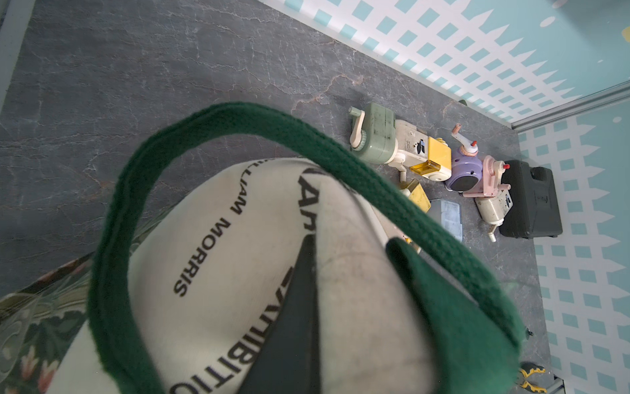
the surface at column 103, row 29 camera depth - 26 cm.
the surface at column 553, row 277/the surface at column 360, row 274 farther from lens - The surface at column 553, row 277.
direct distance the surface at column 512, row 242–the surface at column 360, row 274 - 82 cm.
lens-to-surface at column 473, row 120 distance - 66 cm.
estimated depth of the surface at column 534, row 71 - 54 cm.
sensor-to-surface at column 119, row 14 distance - 27 cm.
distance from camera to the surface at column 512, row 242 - 65 cm.
